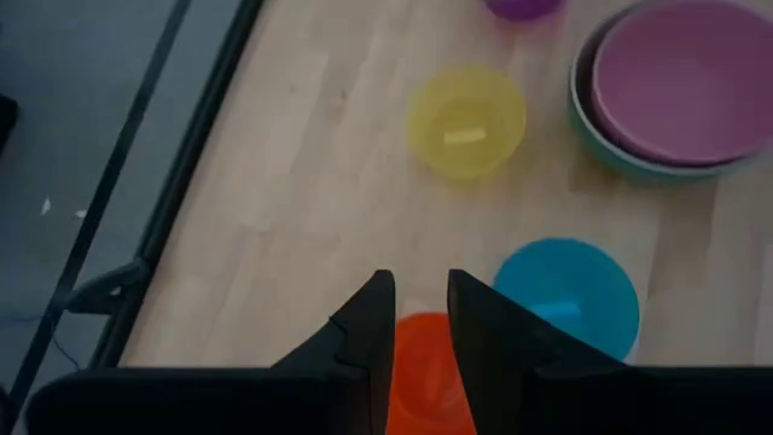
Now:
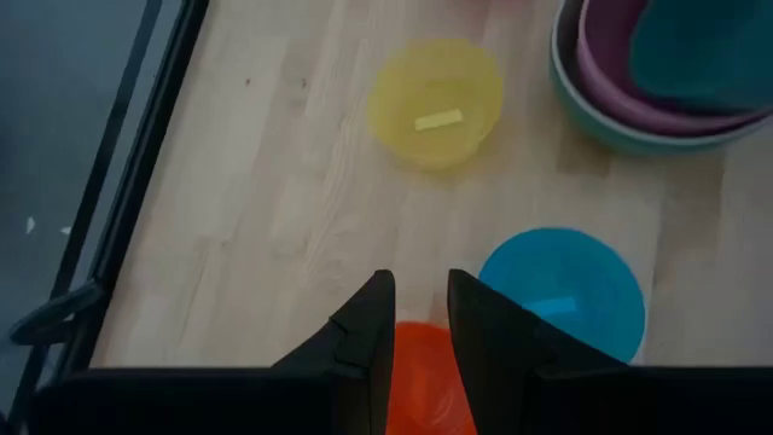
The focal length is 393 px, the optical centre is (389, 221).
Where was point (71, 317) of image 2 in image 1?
[117, 291]
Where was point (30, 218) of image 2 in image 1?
[47, 200]
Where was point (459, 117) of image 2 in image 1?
[483, 136]
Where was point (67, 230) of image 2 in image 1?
[82, 213]
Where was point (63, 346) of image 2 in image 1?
[109, 318]
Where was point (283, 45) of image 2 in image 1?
[326, 58]
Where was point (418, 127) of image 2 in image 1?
[446, 141]
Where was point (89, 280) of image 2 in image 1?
[136, 259]
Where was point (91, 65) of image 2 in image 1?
[116, 57]
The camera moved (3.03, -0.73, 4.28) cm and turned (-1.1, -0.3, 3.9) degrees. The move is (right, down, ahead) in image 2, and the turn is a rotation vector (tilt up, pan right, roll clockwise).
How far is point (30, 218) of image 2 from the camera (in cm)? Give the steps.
Same point in image 1: (47, 200)
Lens distortion: small
With the camera's turn undone = (47, 200) rotated by (1.1, 0.3, -3.9) degrees = (49, 216)
Disparity in x = 49 - 30 = 19 px
Pixels from centre = 49 - 389 = -340 px
Depth = (focal length · move right - pixels from centre · move ahead) / disparity = (393 · 3.03 - (-340) · 4.28) / 19 = (1190.79 - (-1455.2)) / 19 = 2645.99 / 19 = 139.3 cm
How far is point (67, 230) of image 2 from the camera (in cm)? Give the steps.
Same point in image 1: (82, 213)
Lens distortion: small
With the camera's turn undone = (82, 213) rotated by (1.1, 0.3, -3.9) degrees = (85, 226)
Disparity in x = 85 - 67 = 18 px
Pixels from centre = 85 - 389 = -304 px
Depth = (focal length · move right - pixels from centre · move ahead) / disparity = (393 · 3.03 - (-304) · 4.28) / 18 = (1190.79 - (-1301.12)) / 18 = 2491.91 / 18 = 138.4 cm
